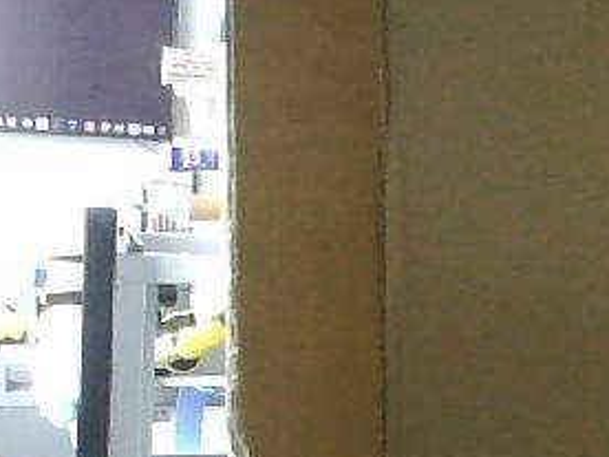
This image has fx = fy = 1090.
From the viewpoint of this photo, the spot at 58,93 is 4.67 m away.
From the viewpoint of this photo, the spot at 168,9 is 4.73 m away.
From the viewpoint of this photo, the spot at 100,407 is 1.81 m away.
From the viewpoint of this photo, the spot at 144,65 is 4.72 m away.
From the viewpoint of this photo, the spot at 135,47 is 4.71 m away.
